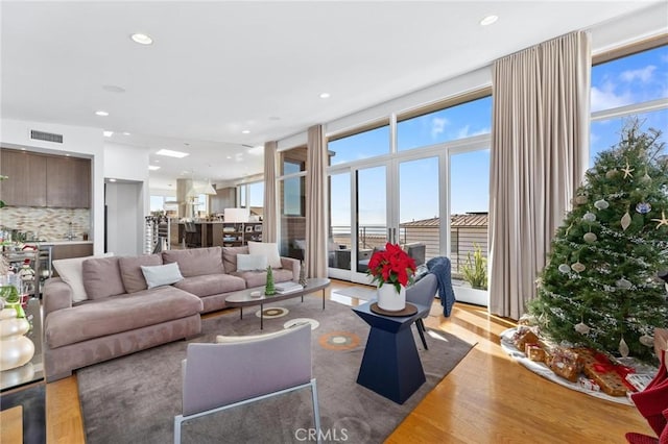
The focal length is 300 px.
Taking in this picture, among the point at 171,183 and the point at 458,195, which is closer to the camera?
the point at 458,195

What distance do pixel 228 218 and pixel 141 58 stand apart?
488 centimetres

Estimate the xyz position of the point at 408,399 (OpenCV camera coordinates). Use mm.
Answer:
(503, 1199, 2023)

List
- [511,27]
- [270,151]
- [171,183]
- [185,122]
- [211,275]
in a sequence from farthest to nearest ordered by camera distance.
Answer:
[171,183], [270,151], [185,122], [211,275], [511,27]

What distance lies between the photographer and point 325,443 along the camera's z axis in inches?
64.4

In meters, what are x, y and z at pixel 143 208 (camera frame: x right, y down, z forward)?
(-4.63, -0.32, 7.30)

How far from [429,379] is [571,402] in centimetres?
90

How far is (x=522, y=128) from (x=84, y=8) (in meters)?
4.34

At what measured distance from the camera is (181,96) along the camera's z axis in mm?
4211

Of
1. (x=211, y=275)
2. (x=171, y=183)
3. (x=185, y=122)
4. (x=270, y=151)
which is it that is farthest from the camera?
(x=171, y=183)

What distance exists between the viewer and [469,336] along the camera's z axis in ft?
10.1

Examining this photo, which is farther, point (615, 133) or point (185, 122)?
point (185, 122)

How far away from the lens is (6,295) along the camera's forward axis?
1.39 metres

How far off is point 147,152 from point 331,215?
16.1ft

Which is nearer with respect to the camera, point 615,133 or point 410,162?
point 615,133

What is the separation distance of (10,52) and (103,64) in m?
0.78

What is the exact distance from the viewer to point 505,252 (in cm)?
351

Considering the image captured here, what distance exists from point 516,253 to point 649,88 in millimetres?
1971

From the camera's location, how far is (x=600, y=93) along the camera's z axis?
314 cm

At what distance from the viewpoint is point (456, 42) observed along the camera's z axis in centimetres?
311

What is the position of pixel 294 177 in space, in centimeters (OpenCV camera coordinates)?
(-89, -100, 680)

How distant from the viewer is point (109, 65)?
3320 millimetres

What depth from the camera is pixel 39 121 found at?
4.96 metres
